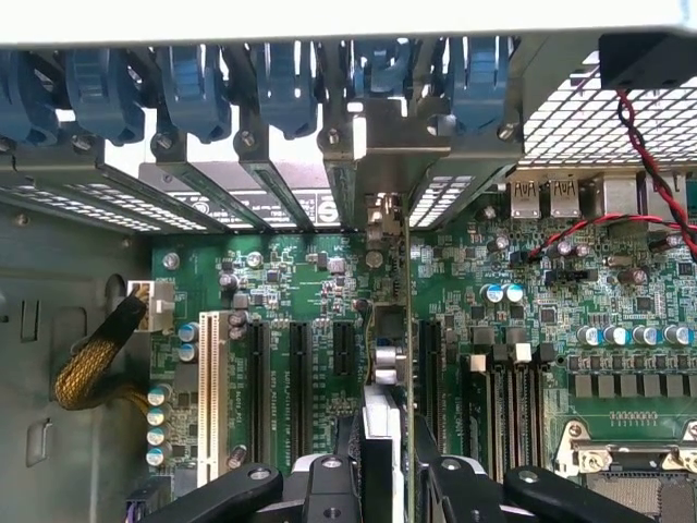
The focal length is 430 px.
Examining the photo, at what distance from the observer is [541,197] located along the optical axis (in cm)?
19.9

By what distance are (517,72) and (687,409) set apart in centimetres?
19.5

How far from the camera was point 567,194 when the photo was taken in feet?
0.635

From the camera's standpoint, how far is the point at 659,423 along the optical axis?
20.0 cm

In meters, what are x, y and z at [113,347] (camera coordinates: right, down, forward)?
(-0.081, 0.028, 0.147)

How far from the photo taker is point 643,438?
0.654ft

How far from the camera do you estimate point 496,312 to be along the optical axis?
20.7 centimetres

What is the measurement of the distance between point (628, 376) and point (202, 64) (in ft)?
0.706

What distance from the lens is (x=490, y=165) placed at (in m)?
0.107

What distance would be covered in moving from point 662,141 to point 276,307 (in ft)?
0.557

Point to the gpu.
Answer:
[388, 371]

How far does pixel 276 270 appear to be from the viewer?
0.211 m

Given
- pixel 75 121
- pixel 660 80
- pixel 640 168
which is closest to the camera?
pixel 660 80

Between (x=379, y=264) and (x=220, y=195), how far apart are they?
3.63 inches

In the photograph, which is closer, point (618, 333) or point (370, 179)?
point (370, 179)

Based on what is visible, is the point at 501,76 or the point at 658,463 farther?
the point at 658,463

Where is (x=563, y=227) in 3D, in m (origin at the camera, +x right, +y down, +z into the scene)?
(0.105, -0.019, 0.207)

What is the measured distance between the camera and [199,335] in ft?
0.648
